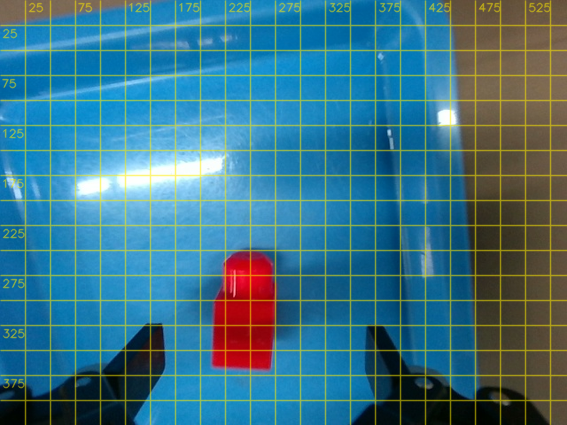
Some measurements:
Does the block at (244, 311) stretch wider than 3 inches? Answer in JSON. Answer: {"result": false}
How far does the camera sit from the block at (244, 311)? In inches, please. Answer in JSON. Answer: {"result_in": 7}
